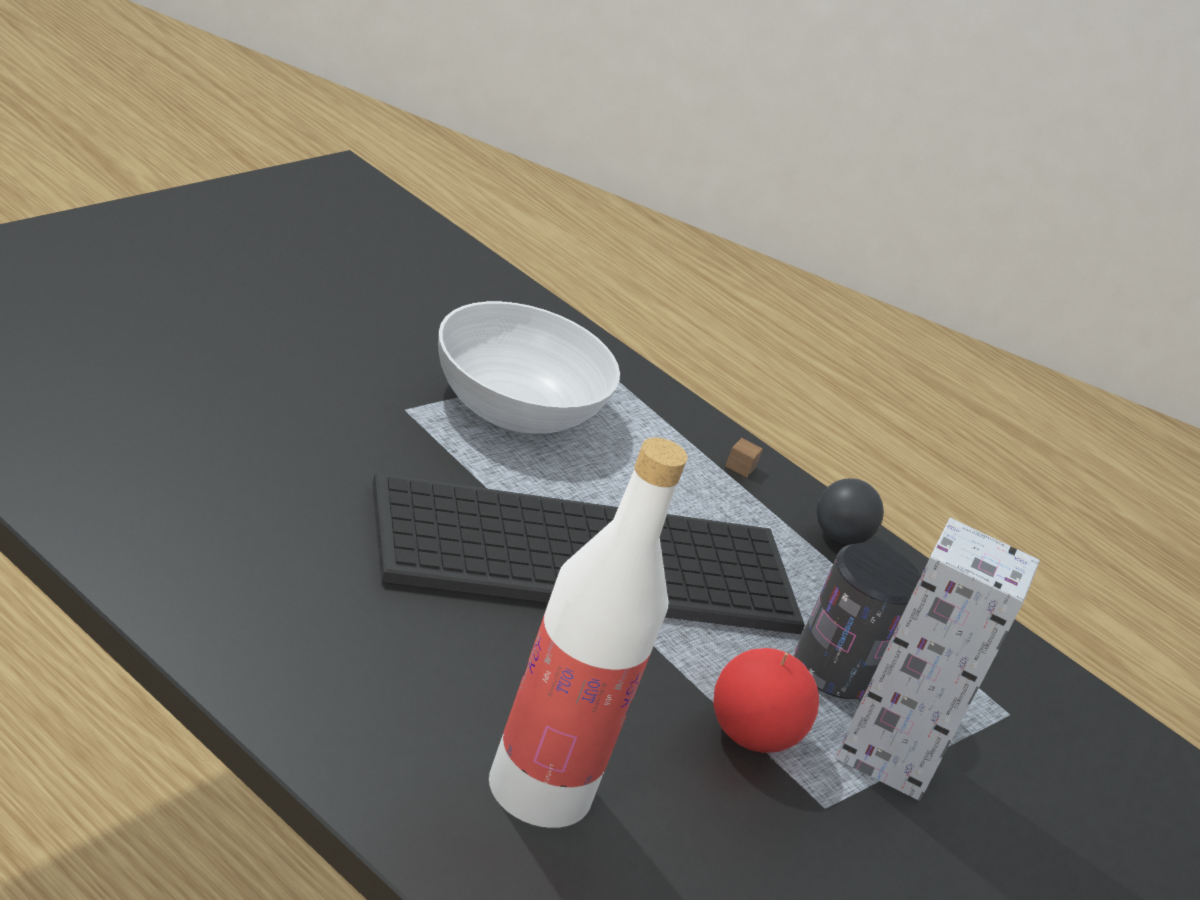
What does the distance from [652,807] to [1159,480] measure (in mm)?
2749

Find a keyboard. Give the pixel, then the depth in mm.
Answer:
(552, 530), 1608 mm

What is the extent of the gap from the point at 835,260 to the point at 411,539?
9.134 feet

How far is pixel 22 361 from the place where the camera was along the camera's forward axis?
1.621 metres

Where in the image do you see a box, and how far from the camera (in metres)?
[937,658], 1.422 metres

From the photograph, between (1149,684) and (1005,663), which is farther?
(1149,684)

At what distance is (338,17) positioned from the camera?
4.261m

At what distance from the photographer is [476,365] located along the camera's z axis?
1.796 metres

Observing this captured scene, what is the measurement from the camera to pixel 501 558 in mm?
1557

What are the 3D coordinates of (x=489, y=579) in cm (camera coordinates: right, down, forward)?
(-8.8, 10.3, 153.5)

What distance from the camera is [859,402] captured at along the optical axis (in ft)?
12.529

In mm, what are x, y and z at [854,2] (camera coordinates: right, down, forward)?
(518, -911, 3926)

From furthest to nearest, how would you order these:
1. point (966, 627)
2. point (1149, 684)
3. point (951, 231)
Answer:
point (951, 231)
point (1149, 684)
point (966, 627)

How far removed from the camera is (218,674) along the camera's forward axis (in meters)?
1.379

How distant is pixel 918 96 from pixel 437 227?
7.162 ft

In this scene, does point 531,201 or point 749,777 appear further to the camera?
point 531,201

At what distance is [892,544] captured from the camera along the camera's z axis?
1.771 meters

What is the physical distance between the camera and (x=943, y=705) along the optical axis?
1.438 meters

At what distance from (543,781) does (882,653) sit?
0.344 meters
